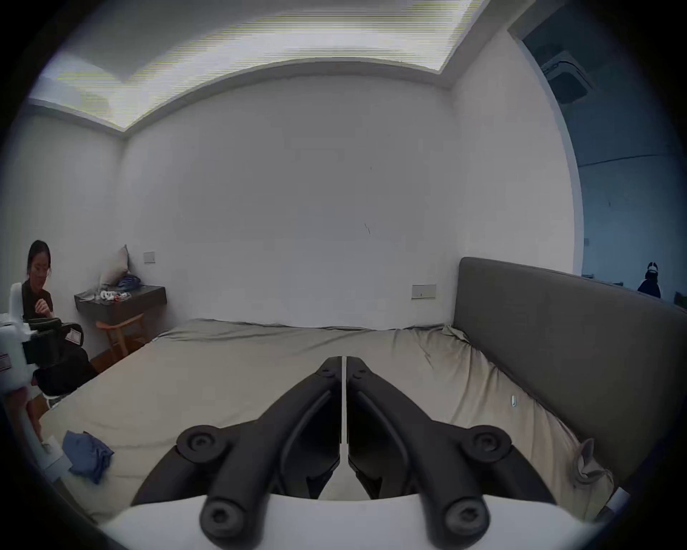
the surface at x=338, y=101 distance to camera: 1072 millimetres
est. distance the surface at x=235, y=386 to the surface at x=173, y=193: 1489 millimetres
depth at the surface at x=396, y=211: 1209 millimetres
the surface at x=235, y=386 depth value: 672 millimetres
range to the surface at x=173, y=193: 1143 millimetres
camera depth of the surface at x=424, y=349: 1025 millimetres
